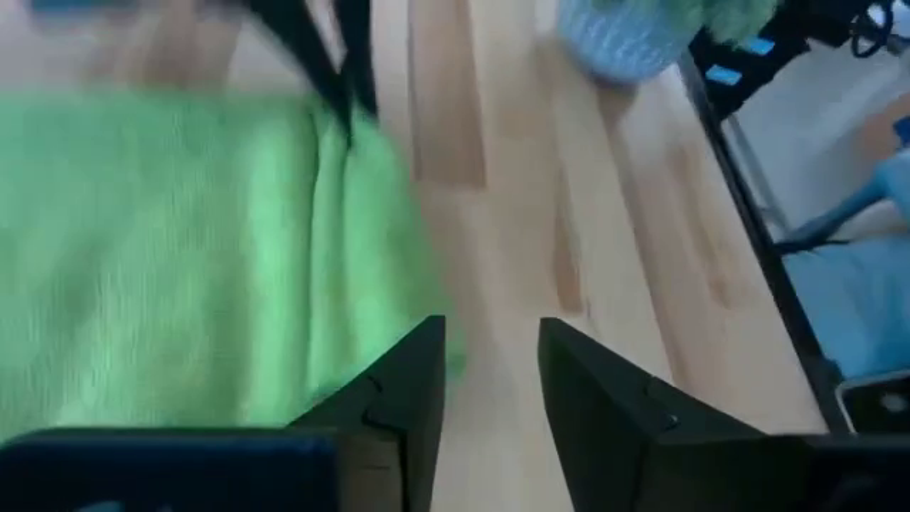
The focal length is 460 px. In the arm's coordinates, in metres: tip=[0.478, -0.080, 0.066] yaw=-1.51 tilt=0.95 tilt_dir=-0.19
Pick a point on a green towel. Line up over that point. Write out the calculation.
Green towel: pixel (219, 276)
Where the gripper would land: (433, 402)
Error right in the image ≈ -0.075 m
Error up in the image ≈ 0.034 m
Image right, in the arm's axes = (cos(yaw), sin(yaw)) = (cos(-1.51), sin(-1.51)) = (0.061, -0.998)
Image up, in the arm's axes = (-sin(yaw), cos(yaw)) = (0.998, 0.061)
Move = error right × image right + error up × image up = -0.075 × (0.061, -0.998) + 0.034 × (0.998, 0.061) = (0.029, 0.077) m
Target = tip + move = (0.478, -0.080) + (0.029, 0.077) = (0.507, -0.003) m
Distance to move = √(0.029² + 0.077²) = 0.082 m
Lined up before the move (within 0.02 m)? 0.082 ≥ 0.02, so no
